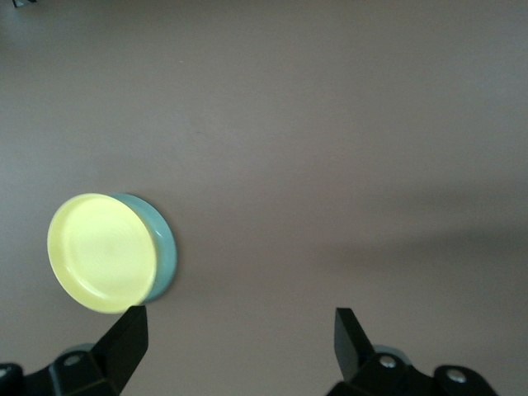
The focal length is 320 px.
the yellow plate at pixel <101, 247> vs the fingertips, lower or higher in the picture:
Higher
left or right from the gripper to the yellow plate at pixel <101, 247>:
Left
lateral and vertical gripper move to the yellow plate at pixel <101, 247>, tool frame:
Left: 0.24 m / down: 0.05 m
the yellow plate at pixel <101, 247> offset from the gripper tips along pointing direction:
0.32 m
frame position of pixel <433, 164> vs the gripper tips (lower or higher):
Higher
